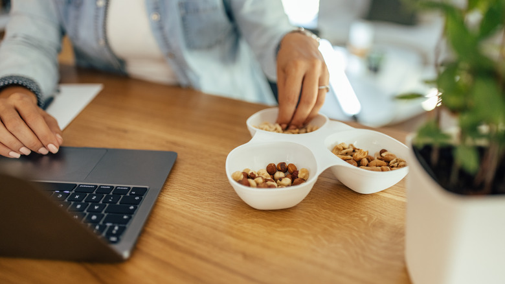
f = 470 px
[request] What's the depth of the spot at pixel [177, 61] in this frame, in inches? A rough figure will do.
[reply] about 36 in
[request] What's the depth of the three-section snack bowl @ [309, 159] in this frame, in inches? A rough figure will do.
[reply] about 22 in
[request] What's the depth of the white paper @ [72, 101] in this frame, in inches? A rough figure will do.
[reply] about 33 in
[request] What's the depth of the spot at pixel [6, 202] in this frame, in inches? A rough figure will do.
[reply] about 18 in
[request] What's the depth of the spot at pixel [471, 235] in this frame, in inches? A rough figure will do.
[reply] about 15 in
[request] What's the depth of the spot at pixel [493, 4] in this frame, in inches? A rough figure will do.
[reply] about 14 in
